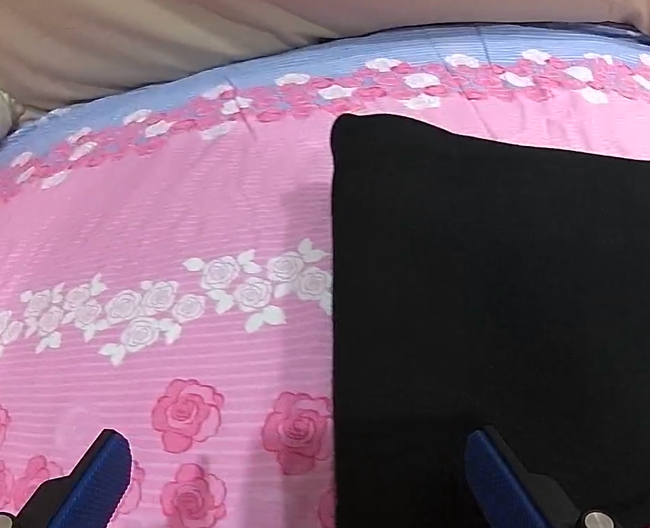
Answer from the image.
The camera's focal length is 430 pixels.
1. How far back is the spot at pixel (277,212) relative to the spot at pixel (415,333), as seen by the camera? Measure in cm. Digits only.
12.3
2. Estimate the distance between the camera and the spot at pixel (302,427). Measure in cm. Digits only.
17.6
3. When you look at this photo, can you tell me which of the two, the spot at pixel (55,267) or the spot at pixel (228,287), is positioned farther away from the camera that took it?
spot at pixel (55,267)
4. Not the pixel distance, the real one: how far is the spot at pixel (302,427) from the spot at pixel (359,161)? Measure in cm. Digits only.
14.1
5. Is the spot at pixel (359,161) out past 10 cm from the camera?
Yes
